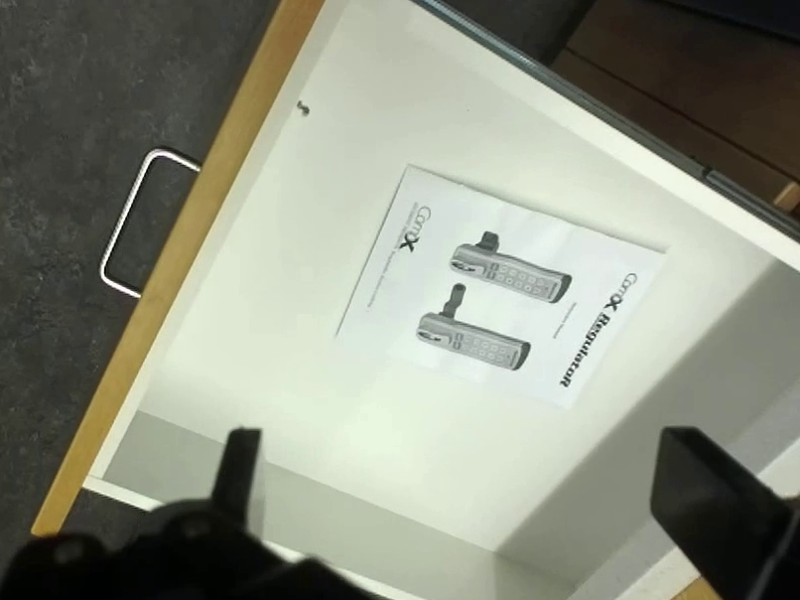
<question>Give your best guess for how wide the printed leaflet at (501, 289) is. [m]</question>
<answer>About 0.196m.</answer>
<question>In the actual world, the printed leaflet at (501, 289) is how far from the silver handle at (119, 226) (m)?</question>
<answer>Estimated: 0.885m.</answer>
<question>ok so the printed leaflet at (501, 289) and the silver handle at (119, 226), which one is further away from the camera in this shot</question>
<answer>My answer is the silver handle.</answer>
